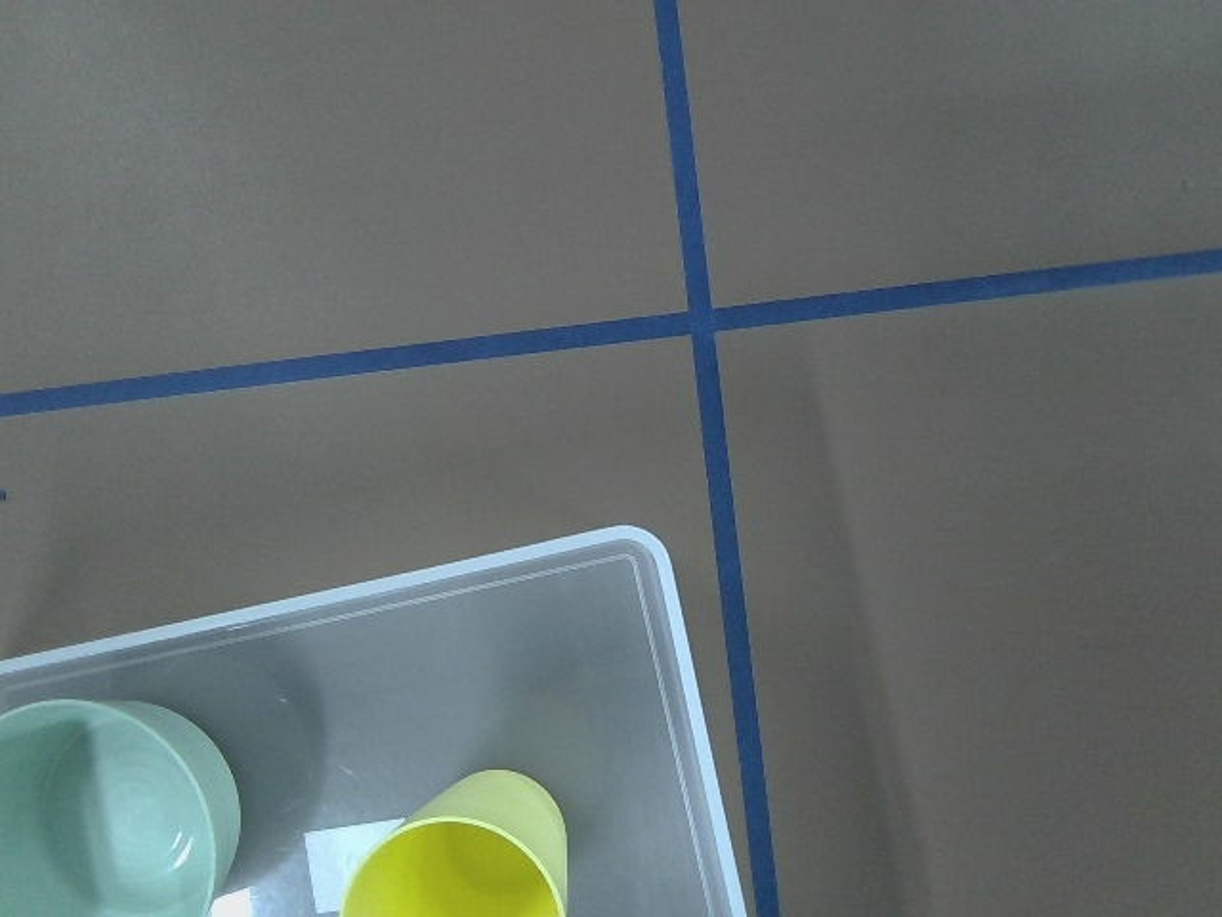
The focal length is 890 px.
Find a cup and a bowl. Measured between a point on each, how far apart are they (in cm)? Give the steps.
Cup: pixel (464, 856), depth ≈ 36.4 cm
Bowl: pixel (104, 805), depth ≈ 38.5 cm
Difference in the image plane ≈ 16.1 cm
Depth difference = 38.5 − 36.4 = 2.1 cm
Distance = √(difference in the image plane² + depth difference²) = √(16.1² + 2.1²) = 16.2 cm
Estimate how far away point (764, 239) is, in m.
0.376
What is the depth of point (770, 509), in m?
0.373
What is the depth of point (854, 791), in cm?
36.8
